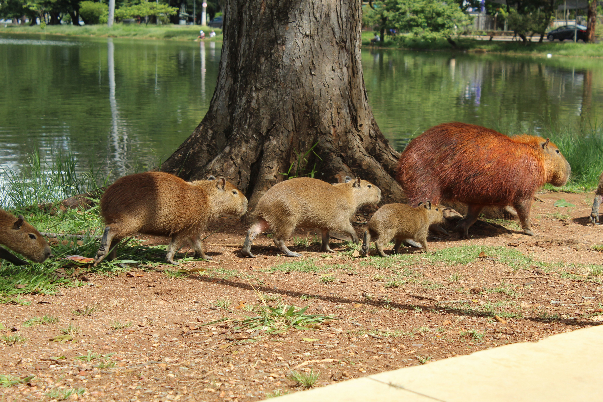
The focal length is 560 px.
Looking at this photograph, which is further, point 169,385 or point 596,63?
point 596,63

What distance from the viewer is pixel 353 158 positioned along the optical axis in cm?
636

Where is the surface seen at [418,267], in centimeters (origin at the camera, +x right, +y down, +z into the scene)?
(97, 54, 464)

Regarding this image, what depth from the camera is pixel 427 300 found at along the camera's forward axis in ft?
12.4

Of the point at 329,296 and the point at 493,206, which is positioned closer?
the point at 329,296

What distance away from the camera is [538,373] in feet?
8.60

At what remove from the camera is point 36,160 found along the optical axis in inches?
290

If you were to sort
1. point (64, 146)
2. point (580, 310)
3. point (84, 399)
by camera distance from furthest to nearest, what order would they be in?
point (64, 146), point (580, 310), point (84, 399)

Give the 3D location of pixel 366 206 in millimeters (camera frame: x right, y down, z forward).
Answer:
(755, 68, 6516)

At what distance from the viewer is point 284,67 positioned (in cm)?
611

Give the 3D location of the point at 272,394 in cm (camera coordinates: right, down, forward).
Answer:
(-13, 86, 249)

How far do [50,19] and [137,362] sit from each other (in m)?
82.7

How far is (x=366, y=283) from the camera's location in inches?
166

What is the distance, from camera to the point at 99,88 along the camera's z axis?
1898 centimetres

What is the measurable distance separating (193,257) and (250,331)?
187 cm

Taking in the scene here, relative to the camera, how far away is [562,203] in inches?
289

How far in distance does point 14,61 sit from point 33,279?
84.6 feet

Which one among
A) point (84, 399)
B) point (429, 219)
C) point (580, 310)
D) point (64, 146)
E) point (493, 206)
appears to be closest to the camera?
point (84, 399)

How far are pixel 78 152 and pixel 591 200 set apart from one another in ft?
28.3

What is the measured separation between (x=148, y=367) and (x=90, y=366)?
0.29m

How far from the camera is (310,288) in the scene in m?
4.10

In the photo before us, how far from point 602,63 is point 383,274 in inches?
1428

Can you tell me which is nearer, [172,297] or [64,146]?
[172,297]
